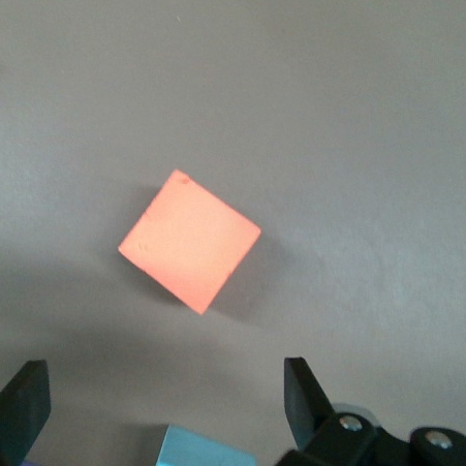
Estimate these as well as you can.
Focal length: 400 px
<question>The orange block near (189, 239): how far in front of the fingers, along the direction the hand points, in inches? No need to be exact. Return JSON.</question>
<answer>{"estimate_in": 3}</answer>
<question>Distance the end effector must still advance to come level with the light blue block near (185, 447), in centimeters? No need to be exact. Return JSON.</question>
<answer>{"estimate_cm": 8}</answer>
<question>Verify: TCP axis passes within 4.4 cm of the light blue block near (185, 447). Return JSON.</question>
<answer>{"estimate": false}</answer>
